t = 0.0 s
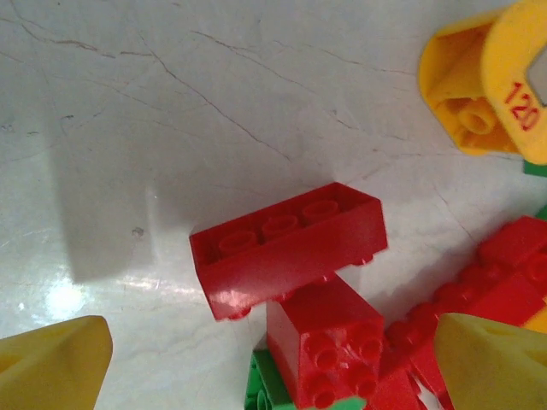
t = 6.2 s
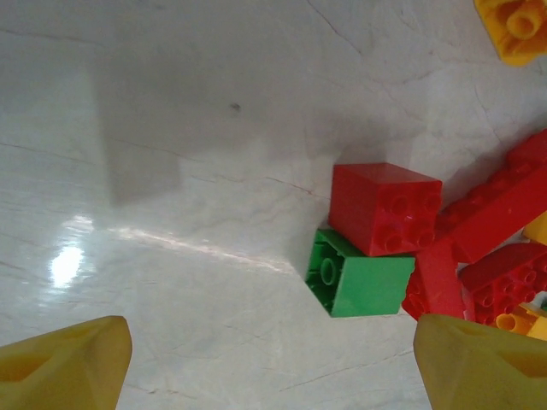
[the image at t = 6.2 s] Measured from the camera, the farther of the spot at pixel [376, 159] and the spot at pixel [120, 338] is the spot at pixel [376, 159].
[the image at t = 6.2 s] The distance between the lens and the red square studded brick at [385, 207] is thirteen centimetres.
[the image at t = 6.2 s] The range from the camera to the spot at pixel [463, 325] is eight centimetres.
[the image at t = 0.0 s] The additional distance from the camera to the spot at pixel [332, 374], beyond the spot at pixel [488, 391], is four centimetres.
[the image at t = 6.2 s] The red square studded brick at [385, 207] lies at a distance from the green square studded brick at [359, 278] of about four centimetres.
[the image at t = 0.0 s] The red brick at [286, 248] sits eleven centimetres from the camera.
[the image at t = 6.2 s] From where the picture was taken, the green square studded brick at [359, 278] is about fifteen centimetres away.
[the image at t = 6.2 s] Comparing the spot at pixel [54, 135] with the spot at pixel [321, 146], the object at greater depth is the spot at pixel [321, 146].
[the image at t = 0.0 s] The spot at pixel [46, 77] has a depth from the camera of ten centimetres.
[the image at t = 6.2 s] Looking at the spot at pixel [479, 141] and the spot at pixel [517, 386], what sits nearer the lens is the spot at pixel [517, 386].
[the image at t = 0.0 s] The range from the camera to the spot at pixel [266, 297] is eleven centimetres.
